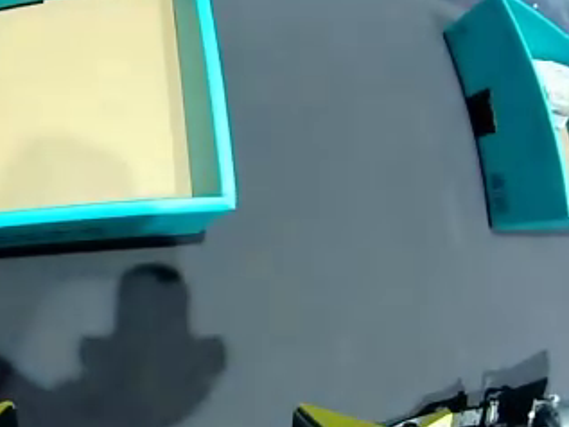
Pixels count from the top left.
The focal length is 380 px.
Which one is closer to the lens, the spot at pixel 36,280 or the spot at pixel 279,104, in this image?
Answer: the spot at pixel 36,280
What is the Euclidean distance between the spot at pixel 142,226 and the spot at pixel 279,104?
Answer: 21 cm
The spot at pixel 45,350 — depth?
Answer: 28 cm
